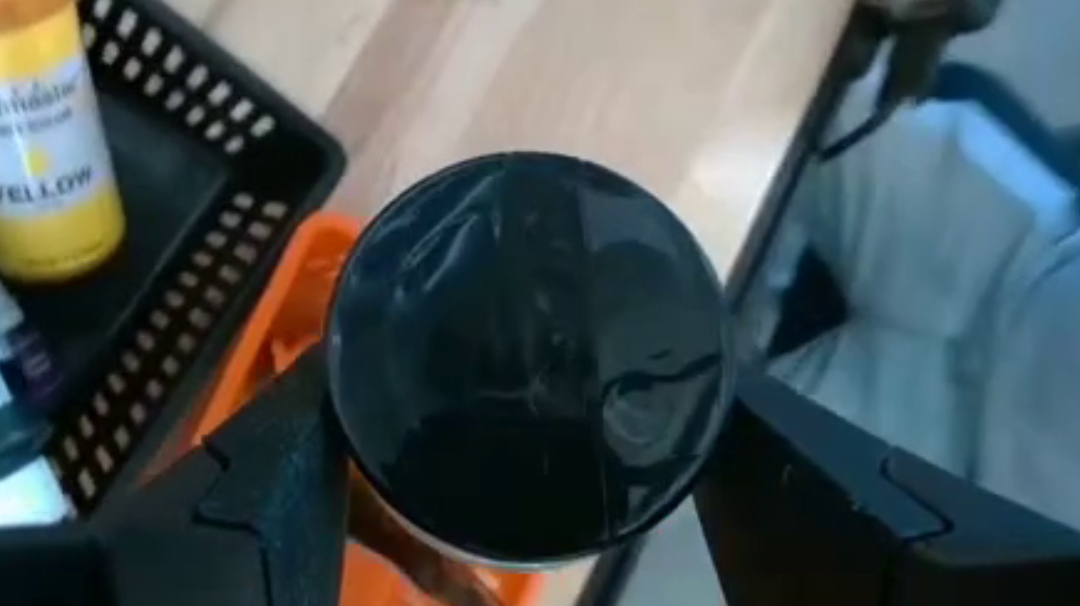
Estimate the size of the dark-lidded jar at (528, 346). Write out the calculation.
Real size ≈ 3.9 cm
Opposite edges: (474, 157), (588, 556)
Apparent size = √((588 − 474)² + (556 − 157)²) = 415 px
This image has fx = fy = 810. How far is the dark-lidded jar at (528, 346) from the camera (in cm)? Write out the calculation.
Distance from the camera = focal length × real size ÷ apparent size = 810 × 3.9 ÷ 415 = 7.6 cm
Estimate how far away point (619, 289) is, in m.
0.08
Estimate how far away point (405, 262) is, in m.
0.08
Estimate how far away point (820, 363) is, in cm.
80.3
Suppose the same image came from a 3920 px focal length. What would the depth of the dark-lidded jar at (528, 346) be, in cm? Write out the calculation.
Distance from the camera = focal length × real size ÷ apparent size = 3920 × 3.9 ÷ 415 = 36.8 cm
